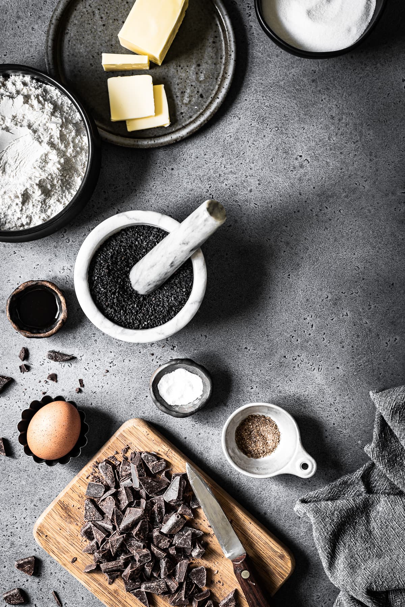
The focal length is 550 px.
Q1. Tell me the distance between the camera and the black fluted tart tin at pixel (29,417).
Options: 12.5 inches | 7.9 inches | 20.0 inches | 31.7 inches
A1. 20.0 inches

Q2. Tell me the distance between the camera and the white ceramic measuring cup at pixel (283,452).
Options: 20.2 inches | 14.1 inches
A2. 20.2 inches

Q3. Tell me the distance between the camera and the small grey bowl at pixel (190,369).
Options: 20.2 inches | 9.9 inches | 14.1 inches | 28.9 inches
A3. 20.2 inches

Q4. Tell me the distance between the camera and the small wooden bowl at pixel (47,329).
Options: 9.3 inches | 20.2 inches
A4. 20.2 inches

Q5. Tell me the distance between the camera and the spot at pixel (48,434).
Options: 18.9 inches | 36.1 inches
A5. 18.9 inches

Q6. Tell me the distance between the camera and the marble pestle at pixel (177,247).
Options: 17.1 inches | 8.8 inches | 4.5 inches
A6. 17.1 inches

